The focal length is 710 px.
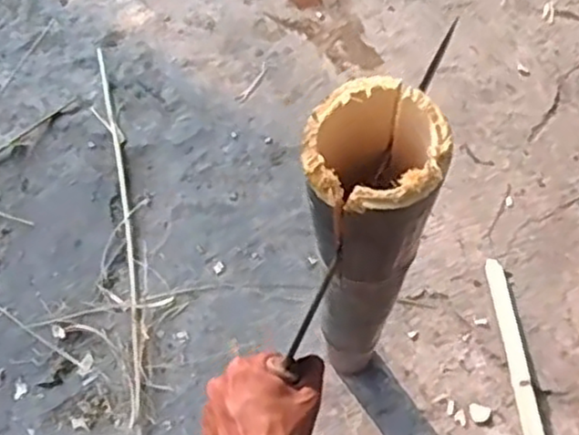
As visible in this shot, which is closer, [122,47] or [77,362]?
[77,362]

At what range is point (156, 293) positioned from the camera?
5.046 ft

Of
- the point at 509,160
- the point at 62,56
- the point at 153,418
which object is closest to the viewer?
the point at 153,418

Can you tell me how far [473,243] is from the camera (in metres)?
1.569

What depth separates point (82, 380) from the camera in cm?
148.7

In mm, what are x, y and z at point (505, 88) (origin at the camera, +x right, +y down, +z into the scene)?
(514, -306, 1680)

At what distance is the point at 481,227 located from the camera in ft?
5.181

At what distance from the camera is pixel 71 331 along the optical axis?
1515 mm

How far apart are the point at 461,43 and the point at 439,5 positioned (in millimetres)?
136

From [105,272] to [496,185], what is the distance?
0.894 metres

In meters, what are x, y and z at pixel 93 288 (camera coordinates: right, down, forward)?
(-0.424, 0.154, 1.540)

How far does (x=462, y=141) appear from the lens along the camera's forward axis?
5.388 ft

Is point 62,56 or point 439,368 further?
point 62,56

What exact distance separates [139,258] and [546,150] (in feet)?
3.144

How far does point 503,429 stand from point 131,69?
1.186 m

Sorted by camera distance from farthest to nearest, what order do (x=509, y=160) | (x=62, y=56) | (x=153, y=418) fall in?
(x=62, y=56) > (x=509, y=160) > (x=153, y=418)

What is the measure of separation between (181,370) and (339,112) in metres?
1.148

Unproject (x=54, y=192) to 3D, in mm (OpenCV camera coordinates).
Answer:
(-543, -57, 1637)

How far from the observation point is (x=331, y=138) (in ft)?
1.448

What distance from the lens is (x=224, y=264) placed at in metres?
1.564

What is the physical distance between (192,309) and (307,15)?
0.806 m

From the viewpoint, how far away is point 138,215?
5.291 feet
